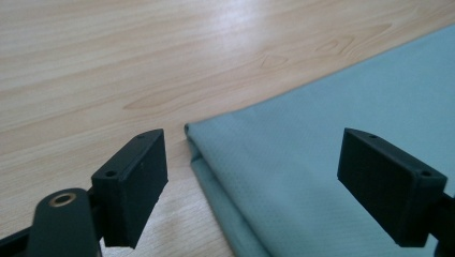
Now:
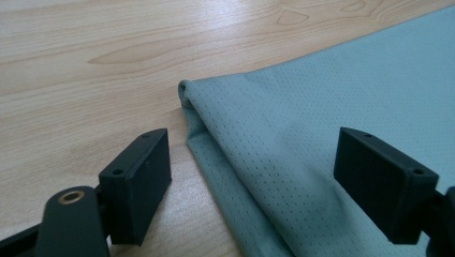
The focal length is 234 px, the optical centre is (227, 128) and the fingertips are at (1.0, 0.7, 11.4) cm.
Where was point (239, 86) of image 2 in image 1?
[227, 123]
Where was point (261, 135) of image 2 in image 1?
[240, 161]
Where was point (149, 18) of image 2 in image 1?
[164, 71]
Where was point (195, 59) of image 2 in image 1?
[198, 101]
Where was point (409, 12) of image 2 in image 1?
[376, 47]
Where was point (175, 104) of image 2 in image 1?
[182, 137]
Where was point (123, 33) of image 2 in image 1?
[146, 84]
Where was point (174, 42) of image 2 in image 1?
[182, 88]
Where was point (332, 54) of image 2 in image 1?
[303, 90]
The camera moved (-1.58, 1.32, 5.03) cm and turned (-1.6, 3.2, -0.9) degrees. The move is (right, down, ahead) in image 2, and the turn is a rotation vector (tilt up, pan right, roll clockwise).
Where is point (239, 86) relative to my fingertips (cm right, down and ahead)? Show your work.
Same point in image 1: (227, 123)
Lens distortion: small
Corrected for the turn = (227, 123) rotated by (1.6, -3.2, 0.9) degrees = (214, 116)
Shift in y = 116 - 86 = 30 px
Pixels from centre = 116 - 128 = -12 px
Depth = (focal length * move down - pixels from centre * move ahead) / shift = (234 * 1.32 - (-12) * 5.03) / 30 = (308.88 - (-60.36)) / 30 = 369.24 / 30 = 12.3 cm
Right of the camera = (x - centre x) * depth / focal length = (239 - 227) * 12.3 / 234 = 0.6 cm
Down from the camera = (y - centre y) * depth / focal length = (86 - 128) * 12.3 / 234 = -2.2 cm
From the fingertips = (right, down, depth) - fingertips = (0.6, -2.2, 12.3) - (1.0, 0.7, 11.4) = (-0.4, -2.9, 0.9) cm
Between the fingers? no
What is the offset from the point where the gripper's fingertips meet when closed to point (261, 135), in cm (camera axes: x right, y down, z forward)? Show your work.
Same point in image 1: (240, 161)
Lens distortion: small
Corrected for the turn = (240, 161) rotated by (1.6, -3.2, 0.9) degrees = (226, 154)
Shift in x = 226 - 261 = -35 px
Pixels from centre = 226 - 227 = -1 px
Depth = (focal length * move right - pixels from centre * move ahead) / shift = (234 * (-1.58) - (-1) * 5.03) / (-35) = (-369.72 - (-5.03)) / (-35) = -364.69 / (-35) = 10.4 cm
Right of the camera = (x - centre x) * depth / focal length = (261 - 227) * 10.4 / 234 = 1.5 cm
Down from the camera = (y - centre y) * depth / focal length = (135 - 128) * 10.4 / 234 = 0.3 cm
From the fingertips = (right, down, depth) - fingertips = (1.5, 0.3, 10.4) - (1.0, 0.7, 11.4) = (0.5, -0.4, -1.0) cm
Between the fingers? yes
